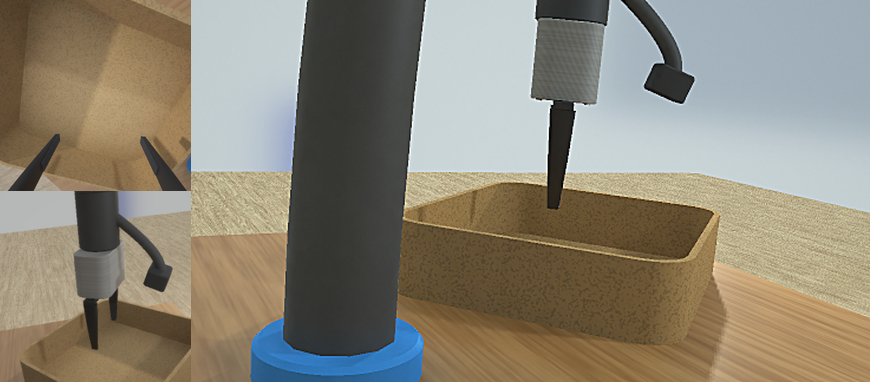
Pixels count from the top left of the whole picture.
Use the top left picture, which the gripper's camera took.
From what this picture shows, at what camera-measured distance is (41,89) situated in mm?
163

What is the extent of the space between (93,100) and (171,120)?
0.127 metres

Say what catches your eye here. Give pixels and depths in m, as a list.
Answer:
- bin (97, 86): 0.157 m

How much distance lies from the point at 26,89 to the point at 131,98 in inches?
6.42

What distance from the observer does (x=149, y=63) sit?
0.143 meters

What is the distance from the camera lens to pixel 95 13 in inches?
5.01

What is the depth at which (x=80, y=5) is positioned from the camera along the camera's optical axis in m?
0.121

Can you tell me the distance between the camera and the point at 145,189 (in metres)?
0.158

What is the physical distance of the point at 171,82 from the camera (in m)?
0.150

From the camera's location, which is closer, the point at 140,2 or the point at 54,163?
the point at 140,2

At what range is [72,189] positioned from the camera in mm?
245

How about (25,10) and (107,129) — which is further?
(107,129)

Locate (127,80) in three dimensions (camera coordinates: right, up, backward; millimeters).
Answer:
(48, 22, -152)

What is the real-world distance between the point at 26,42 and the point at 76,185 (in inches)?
11.81

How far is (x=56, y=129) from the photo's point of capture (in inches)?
7.34

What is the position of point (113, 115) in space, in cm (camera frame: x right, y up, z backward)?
(3.0, -3.4, -17.3)

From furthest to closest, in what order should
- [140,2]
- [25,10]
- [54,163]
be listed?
[54,163], [25,10], [140,2]

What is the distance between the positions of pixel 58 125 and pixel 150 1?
194 mm
